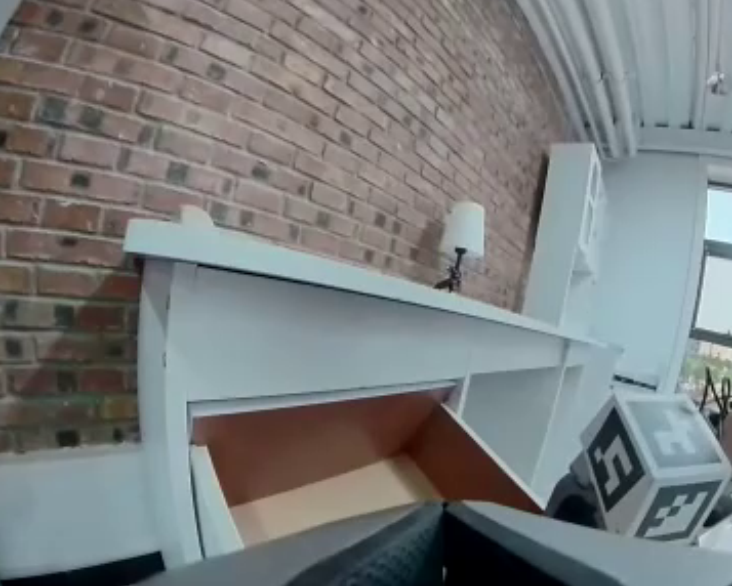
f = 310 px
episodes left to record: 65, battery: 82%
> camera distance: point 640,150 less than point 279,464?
No.
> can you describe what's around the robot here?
there's a long white piece of furniture against a brick wall, with a small white-shaded lamp on top and a pulled-out compartment below. a tall white cabinet stands further back near a window, and a cube with black and white marker patterns sits on the right. dark gripper parts show along the bottom edge.
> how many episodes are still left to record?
65 episodes
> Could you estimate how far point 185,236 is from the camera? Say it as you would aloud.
Eleven centimetres.
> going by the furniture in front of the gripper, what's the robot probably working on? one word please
drawer
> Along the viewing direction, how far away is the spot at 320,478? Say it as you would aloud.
Thirty centimetres.
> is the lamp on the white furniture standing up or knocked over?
standing upright
